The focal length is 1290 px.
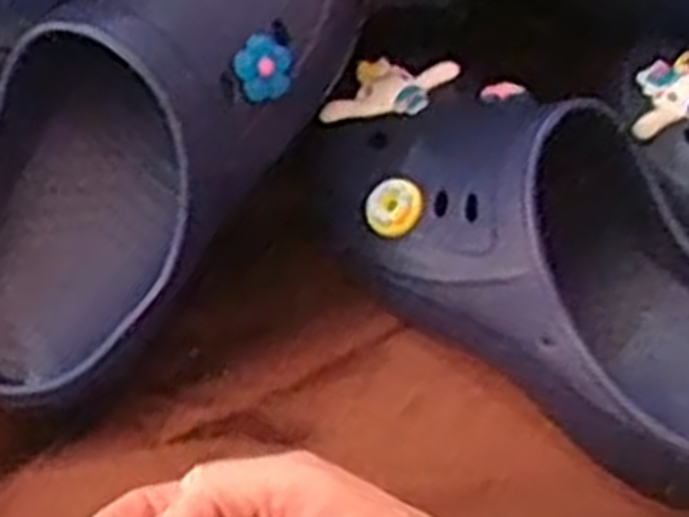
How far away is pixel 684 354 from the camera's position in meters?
0.518

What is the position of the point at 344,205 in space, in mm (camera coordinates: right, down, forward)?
(0, -23, 563)

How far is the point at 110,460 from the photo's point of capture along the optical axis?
50.7 cm

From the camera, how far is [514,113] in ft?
1.742

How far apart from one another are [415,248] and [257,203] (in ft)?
0.293

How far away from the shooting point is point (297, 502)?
0.410m

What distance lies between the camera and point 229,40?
496 mm

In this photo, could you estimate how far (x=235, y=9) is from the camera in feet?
1.640

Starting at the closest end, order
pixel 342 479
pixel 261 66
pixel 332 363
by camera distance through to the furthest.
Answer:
pixel 342 479, pixel 261 66, pixel 332 363

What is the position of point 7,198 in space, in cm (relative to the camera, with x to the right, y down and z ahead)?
(-13.8, -2.5, 52.8)

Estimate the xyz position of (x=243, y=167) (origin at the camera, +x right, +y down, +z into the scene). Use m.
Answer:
(-0.039, -0.035, 0.501)

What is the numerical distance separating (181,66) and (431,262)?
0.131m

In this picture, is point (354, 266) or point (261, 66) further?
point (354, 266)

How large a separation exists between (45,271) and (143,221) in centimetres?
4.4

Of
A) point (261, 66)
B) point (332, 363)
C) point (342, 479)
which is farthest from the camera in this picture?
point (332, 363)

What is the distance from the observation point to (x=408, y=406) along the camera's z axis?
53.2 cm

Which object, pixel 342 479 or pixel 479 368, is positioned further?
pixel 479 368

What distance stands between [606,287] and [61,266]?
0.222m

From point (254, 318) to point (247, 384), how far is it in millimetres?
40

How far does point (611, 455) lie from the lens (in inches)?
19.89

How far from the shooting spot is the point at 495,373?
1.761ft
